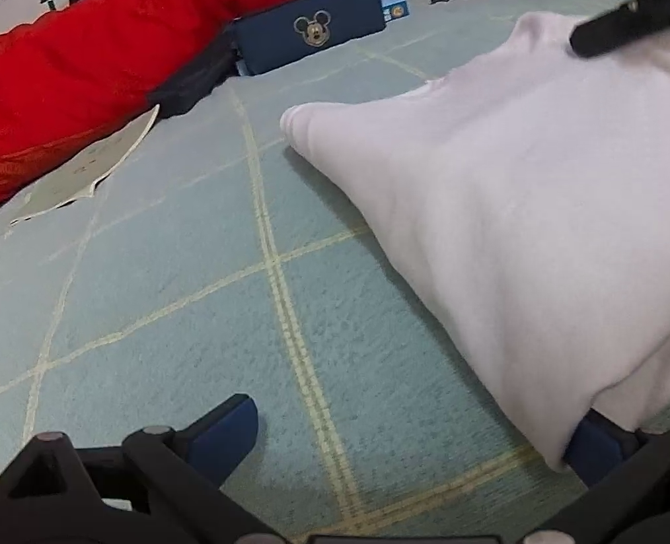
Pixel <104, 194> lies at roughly 45.0 centimeters from the camera.
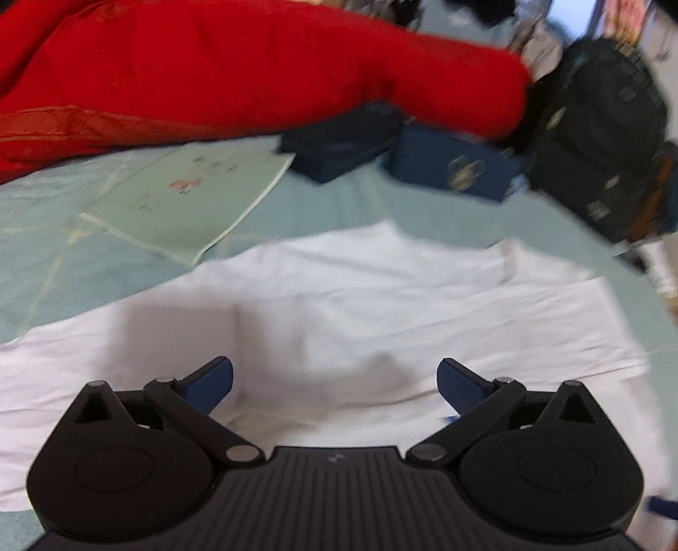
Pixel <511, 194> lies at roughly 45.6 centimeters from the camera.
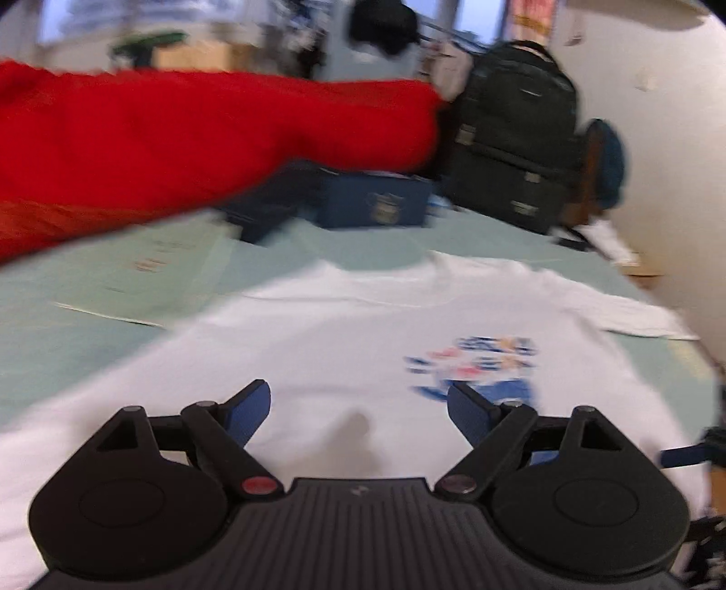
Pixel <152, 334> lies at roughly 26.9 centimeters from the camera.
